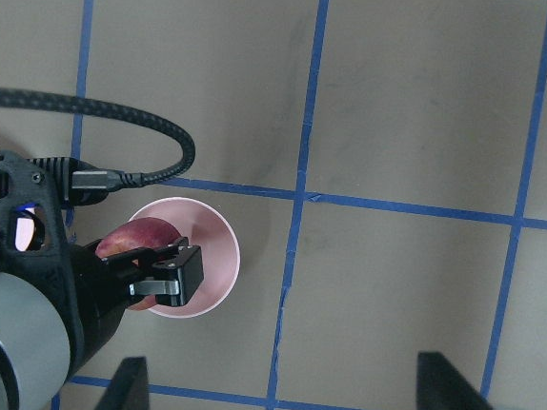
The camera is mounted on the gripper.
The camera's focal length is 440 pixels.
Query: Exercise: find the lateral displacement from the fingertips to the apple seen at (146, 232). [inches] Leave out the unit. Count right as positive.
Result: -3.9
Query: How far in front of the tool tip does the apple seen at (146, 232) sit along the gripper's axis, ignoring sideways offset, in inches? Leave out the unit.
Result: 8.3
